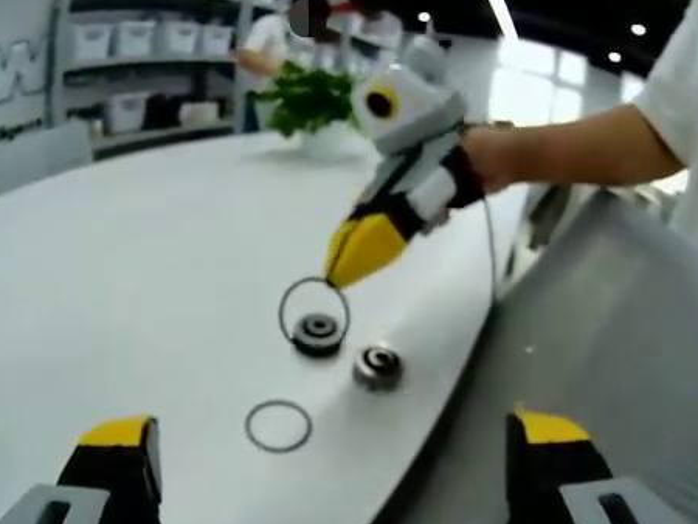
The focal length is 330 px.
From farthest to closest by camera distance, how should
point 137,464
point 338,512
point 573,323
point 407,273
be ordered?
point 407,273
point 573,323
point 338,512
point 137,464

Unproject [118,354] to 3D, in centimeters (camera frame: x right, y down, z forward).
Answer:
(-20.2, 8.2, 23.1)

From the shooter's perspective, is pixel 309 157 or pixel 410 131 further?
pixel 309 157

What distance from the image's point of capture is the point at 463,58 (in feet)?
13.905

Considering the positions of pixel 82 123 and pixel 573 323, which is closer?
pixel 573 323

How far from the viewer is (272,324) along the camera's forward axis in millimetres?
302

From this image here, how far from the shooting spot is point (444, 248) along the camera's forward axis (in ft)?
1.631

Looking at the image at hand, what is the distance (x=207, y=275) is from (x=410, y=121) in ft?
0.906

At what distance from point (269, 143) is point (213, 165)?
1.341 feet

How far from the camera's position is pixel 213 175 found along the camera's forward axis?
73.1 cm

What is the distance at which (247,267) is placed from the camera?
0.384 m

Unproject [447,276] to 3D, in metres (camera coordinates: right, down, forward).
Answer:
(0.130, 0.019, 0.421)

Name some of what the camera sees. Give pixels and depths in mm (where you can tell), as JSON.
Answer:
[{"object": "held ring", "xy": [315, 307]}, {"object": "wheels", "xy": [377, 368], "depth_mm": 243}, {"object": "flat ring", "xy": [279, 427]}]

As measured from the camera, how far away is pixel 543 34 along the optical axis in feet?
11.264

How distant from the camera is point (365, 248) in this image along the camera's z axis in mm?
189

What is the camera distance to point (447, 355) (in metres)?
0.290

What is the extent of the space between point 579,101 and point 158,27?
511.8cm

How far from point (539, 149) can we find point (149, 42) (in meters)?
2.381
